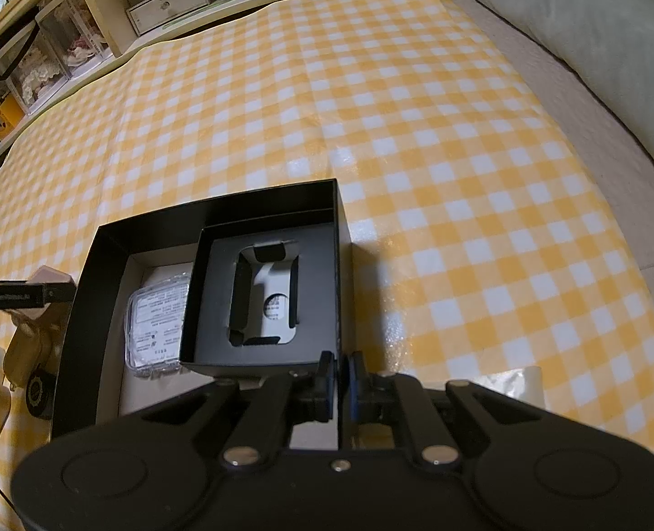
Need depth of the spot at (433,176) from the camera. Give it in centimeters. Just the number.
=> 26.1
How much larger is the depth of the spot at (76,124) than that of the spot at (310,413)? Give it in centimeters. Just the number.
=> 34.0
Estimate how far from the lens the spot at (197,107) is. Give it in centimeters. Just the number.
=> 36.9
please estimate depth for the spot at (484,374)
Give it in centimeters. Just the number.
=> 18.5
